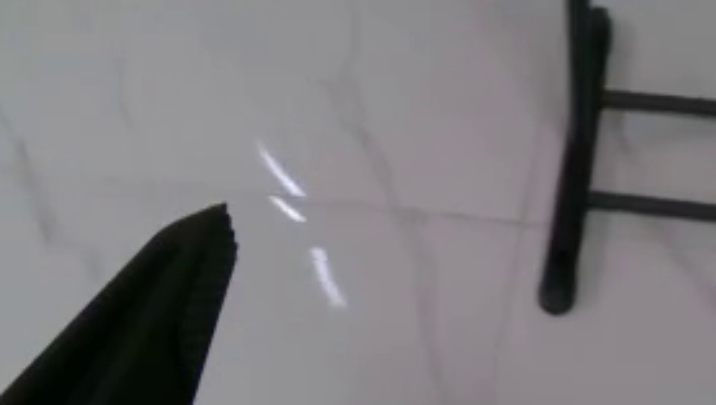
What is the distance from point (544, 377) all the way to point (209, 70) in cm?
59.7

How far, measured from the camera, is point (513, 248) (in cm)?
92.4

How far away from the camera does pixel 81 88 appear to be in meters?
1.17

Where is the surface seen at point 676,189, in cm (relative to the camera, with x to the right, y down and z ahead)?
(36.2, -1.5, 91.6)

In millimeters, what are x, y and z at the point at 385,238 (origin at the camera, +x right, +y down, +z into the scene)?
(34, 42, 964)

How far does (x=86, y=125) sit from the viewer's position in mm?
1133

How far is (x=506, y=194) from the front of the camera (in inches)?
37.81

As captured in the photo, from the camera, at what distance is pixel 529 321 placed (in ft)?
2.88

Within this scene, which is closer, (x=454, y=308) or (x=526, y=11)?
(x=454, y=308)

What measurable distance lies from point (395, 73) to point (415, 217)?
21.4cm

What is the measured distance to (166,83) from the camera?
114.2cm

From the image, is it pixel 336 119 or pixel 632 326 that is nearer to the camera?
pixel 632 326

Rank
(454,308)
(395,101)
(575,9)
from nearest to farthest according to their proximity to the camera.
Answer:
(575,9)
(454,308)
(395,101)

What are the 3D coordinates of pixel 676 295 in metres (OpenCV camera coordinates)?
(0.340, 0.099, 0.854)

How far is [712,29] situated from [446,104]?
0.35 meters

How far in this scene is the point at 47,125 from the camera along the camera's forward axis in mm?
1144

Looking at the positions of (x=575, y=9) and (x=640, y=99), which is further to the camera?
(x=640, y=99)

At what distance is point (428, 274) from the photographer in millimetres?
930

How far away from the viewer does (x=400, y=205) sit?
3.220 ft

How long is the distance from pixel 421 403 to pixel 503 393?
86 mm

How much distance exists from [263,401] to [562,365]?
31.7 centimetres

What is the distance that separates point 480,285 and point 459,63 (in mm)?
310

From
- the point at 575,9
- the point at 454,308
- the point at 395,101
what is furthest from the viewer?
the point at 395,101
